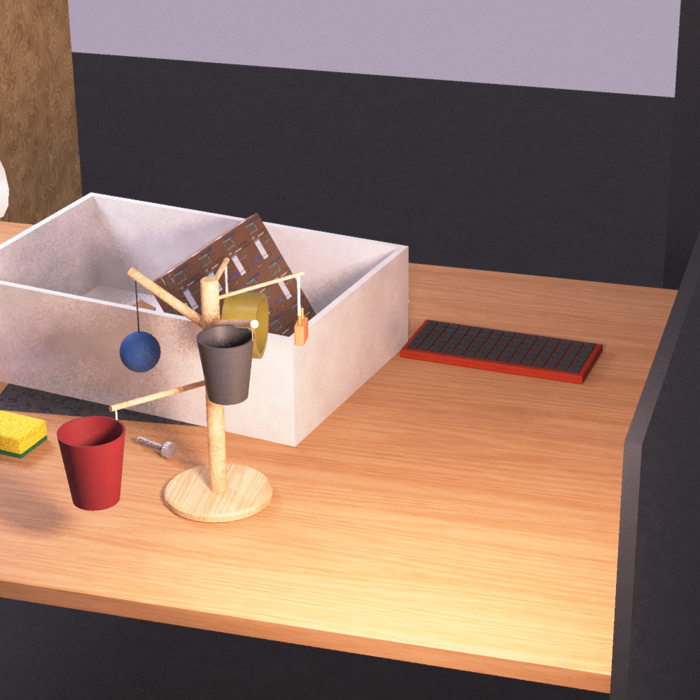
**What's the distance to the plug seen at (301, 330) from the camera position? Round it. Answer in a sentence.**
In camera coordinates, the plug seen at (301, 330) has a depth of 2.6 m.

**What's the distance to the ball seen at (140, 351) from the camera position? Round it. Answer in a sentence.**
In camera coordinates, the ball seen at (140, 351) has a depth of 2.6 m.

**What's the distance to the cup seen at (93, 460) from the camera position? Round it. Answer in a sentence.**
In camera coordinates, the cup seen at (93, 460) has a depth of 2.4 m.

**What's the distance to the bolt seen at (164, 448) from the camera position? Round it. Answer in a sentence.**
In camera coordinates, the bolt seen at (164, 448) has a depth of 2.8 m.

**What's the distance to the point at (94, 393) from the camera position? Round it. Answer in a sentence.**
In camera coordinates, the point at (94, 393) has a depth of 2.9 m.

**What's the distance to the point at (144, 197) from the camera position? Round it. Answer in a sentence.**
In camera coordinates, the point at (144, 197) has a depth of 6.3 m.

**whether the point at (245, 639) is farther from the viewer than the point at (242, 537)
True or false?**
True

